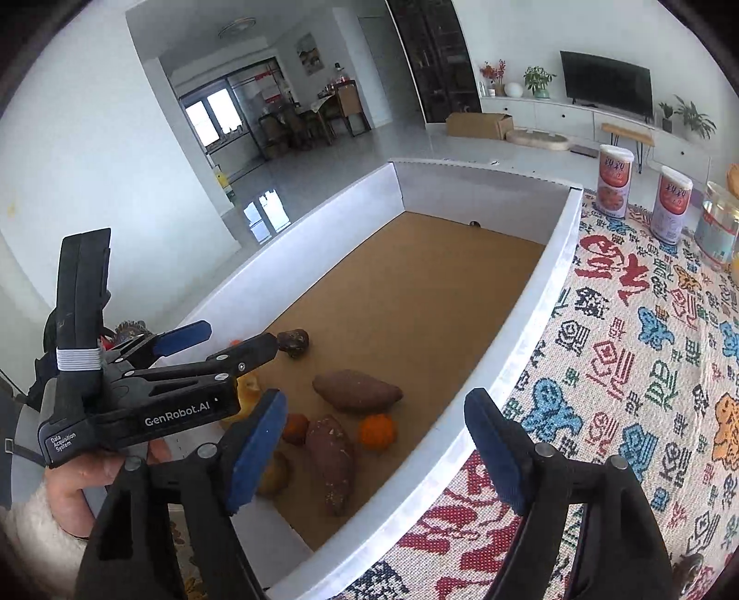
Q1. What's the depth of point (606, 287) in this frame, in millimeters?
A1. Around 260 mm.

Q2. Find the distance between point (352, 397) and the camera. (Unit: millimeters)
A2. Around 241 mm.

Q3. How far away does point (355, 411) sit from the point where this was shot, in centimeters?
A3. Around 24.7 cm.

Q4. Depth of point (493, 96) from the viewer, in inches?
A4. Around 80.9 in.

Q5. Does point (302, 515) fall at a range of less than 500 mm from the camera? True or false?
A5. True.

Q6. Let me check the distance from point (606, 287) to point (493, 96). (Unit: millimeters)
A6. Around 3015 mm.

